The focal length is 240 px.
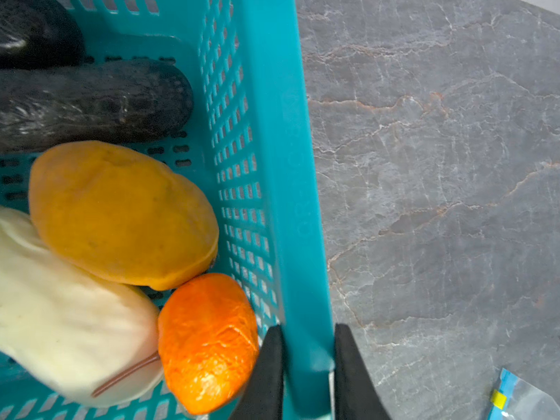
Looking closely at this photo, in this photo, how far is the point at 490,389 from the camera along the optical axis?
241 mm

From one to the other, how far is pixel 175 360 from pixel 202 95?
0.472 ft

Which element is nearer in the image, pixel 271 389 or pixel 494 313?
pixel 271 389

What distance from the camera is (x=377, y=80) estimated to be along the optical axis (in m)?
0.194

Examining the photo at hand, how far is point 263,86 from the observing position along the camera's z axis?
70 mm

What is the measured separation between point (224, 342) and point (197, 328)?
0.049 ft

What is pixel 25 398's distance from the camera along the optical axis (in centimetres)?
14.7

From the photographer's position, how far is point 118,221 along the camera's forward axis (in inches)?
4.63

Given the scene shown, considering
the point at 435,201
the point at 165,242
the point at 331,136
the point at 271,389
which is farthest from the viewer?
the point at 435,201

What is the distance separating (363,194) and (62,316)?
0.199m

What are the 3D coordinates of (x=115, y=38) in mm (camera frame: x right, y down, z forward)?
(-100, -99, 156)

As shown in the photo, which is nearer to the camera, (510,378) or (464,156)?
(464,156)

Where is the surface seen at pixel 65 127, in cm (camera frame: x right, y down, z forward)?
(-10.8, -3.9, 13.2)

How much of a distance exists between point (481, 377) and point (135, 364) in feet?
1.067

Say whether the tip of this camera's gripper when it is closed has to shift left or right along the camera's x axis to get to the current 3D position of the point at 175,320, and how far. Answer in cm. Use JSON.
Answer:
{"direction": "left", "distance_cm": 6.0}

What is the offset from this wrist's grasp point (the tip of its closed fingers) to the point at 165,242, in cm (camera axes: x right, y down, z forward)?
(-6.4, -3.5, 2.8)

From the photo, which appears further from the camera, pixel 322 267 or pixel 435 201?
pixel 435 201

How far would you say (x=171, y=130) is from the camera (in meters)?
0.152

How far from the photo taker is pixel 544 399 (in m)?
0.234

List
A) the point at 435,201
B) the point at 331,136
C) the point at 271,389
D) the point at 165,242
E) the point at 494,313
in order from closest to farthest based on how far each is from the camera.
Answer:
the point at 271,389 → the point at 165,242 → the point at 331,136 → the point at 435,201 → the point at 494,313

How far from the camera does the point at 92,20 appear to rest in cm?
14.6

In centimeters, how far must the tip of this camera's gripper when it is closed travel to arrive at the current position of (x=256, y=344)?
3.4

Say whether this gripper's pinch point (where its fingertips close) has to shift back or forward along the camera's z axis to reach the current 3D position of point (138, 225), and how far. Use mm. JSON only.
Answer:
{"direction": "forward", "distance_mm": 25}

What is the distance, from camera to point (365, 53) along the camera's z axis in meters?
0.191

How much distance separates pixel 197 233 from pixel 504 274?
313mm

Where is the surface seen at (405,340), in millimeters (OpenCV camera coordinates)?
(121, 116, 216)

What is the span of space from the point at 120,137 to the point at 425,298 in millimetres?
270
